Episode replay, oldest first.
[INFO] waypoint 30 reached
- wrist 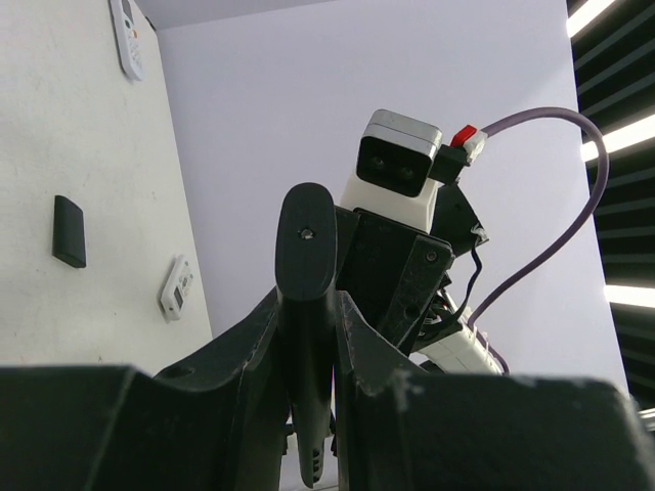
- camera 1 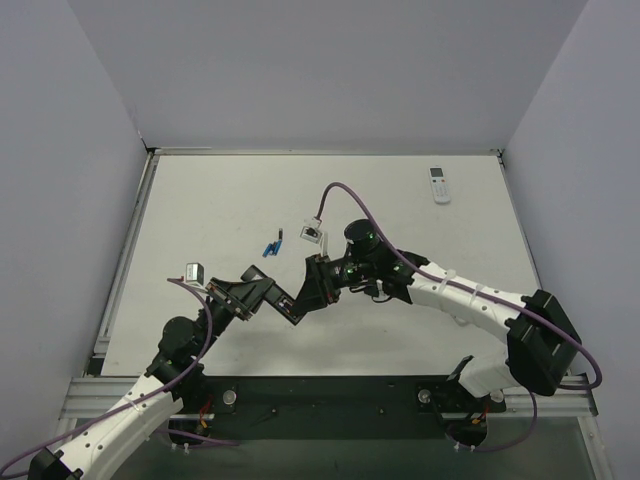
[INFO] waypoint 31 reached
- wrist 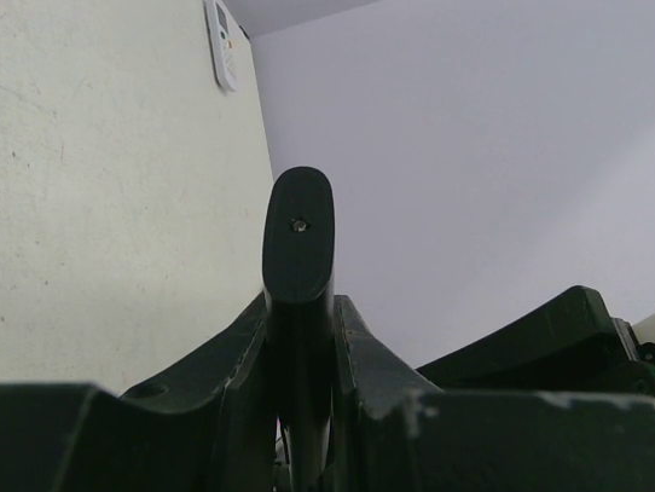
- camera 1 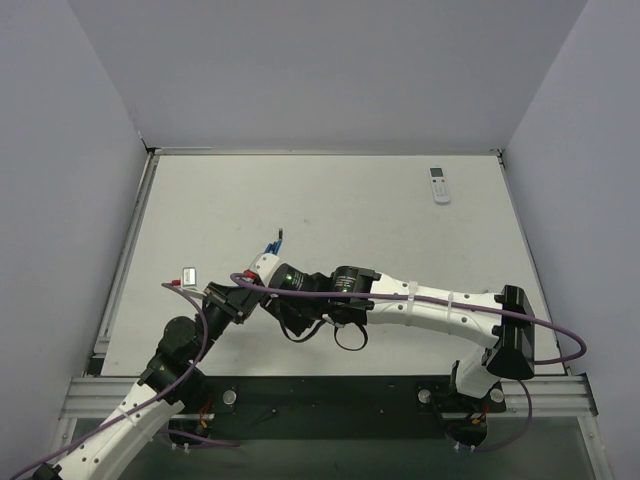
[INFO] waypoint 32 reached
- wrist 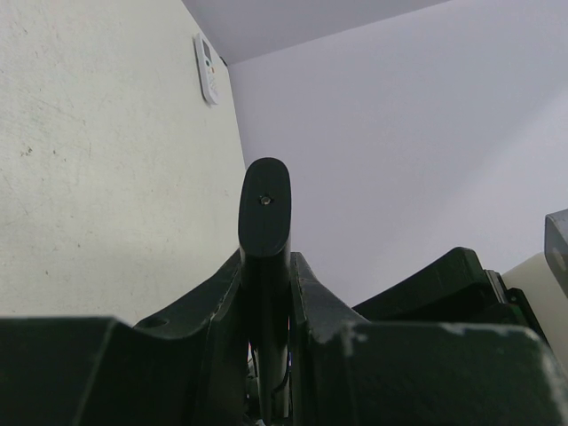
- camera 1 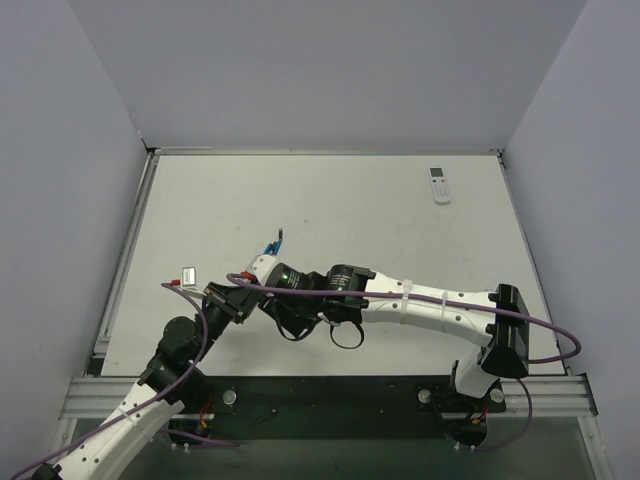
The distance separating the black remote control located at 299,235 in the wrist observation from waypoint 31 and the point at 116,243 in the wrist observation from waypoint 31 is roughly 32 cm.
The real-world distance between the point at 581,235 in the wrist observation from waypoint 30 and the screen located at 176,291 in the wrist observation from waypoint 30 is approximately 86 cm.
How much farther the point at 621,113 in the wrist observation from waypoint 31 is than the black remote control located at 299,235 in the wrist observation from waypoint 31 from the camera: 72 cm.
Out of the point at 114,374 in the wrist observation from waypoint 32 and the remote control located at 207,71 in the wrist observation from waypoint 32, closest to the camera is the point at 114,374 in the wrist observation from waypoint 32.
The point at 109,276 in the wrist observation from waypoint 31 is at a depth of 35 cm.
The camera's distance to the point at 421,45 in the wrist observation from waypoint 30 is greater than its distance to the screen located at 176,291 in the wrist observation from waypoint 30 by 30 cm.
